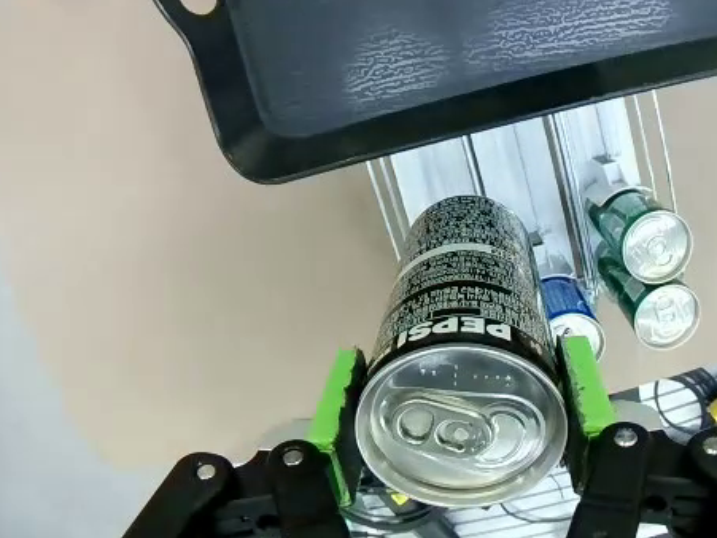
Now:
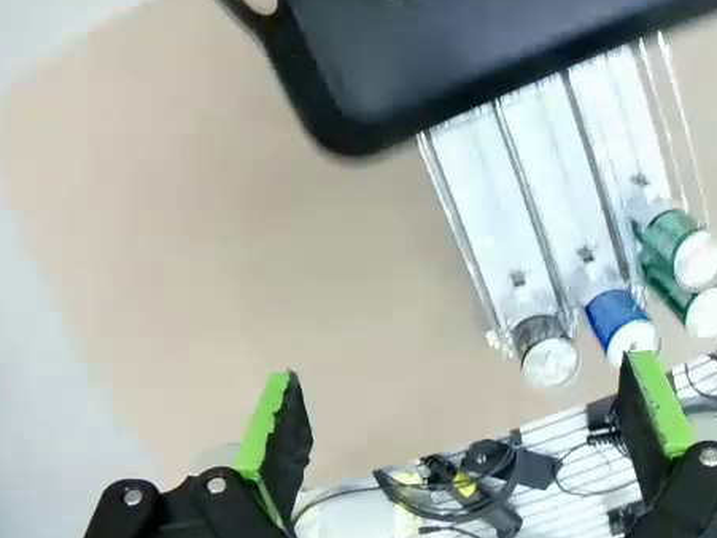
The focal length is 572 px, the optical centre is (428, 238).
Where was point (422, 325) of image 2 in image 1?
[347, 301]
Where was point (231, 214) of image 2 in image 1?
[159, 157]
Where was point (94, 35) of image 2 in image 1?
out of view
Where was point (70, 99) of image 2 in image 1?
[25, 29]
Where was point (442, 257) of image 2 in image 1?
[374, 226]
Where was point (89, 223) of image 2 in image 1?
[28, 157]
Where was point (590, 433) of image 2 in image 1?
hidden
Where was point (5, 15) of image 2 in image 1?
out of view
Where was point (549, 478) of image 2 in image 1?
hidden
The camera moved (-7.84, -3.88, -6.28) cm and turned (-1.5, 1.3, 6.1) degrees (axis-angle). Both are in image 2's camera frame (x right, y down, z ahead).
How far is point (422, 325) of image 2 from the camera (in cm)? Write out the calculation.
Same point in image 1: (347, 301)
Lens distortion: small
Corrected for the turn = (347, 301) rotated by (1.5, -1.3, -6.1) degrees = (340, 295)
Disparity in x = 340 - 422 = -82 px
Pixels from centre = 340 - 428 = -88 px
Depth = (focal length · move right - pixels from centre · move ahead) / disparity = (572 · (-7.84) - (-88) · (-6.28)) / (-82) = (-4484.48 - 552.64) / (-82) = -5037.12 / (-82) = 61.4 cm
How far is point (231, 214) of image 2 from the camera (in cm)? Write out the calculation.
Same point in image 1: (159, 157)
Lens distortion: too large to triangulate
Depth ≈ 57.6 cm
